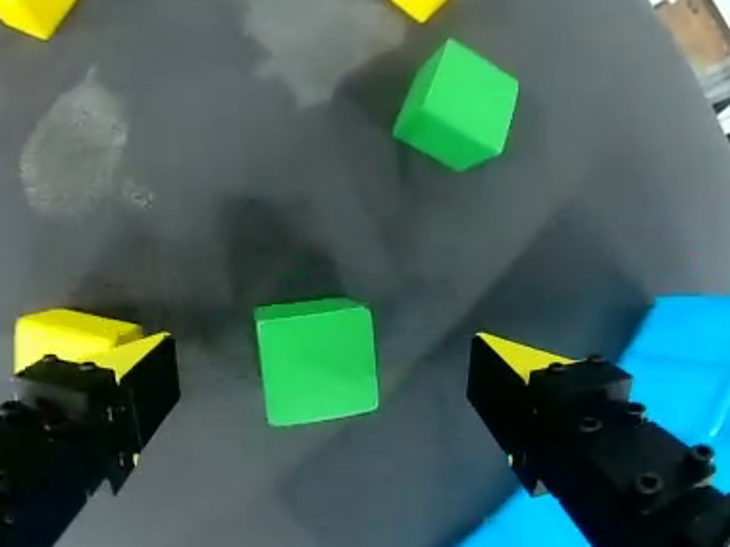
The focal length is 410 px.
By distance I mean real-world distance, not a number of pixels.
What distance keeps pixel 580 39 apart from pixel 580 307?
130 mm

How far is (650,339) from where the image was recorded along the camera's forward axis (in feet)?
0.530

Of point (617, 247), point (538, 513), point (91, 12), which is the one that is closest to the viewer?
point (91, 12)

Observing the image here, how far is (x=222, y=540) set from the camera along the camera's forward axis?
0.403ft

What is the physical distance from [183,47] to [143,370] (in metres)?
0.107

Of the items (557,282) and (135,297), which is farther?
(557,282)

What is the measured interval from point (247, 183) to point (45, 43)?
0.103m

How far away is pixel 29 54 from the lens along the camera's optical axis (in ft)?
0.325

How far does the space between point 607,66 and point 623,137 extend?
1.54 inches

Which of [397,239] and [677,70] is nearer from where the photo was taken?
[397,239]

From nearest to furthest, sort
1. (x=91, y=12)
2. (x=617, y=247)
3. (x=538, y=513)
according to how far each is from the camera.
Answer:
(x=91, y=12), (x=538, y=513), (x=617, y=247)

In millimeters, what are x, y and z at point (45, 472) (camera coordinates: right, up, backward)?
(-47, -34, -42)

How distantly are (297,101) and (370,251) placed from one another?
0.056 metres

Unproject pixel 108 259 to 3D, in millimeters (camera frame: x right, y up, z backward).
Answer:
(-82, 2, -113)

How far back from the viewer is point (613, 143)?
162mm

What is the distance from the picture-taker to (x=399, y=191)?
0.135 meters

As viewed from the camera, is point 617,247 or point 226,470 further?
point 617,247

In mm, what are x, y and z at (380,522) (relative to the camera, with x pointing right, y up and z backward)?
(7, -98, -137)

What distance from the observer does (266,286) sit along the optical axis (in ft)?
0.412

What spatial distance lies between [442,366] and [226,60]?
13.1 centimetres

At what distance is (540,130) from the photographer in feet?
0.494

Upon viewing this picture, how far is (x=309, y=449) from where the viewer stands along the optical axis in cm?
13.0

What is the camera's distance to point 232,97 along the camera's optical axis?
0.396 feet
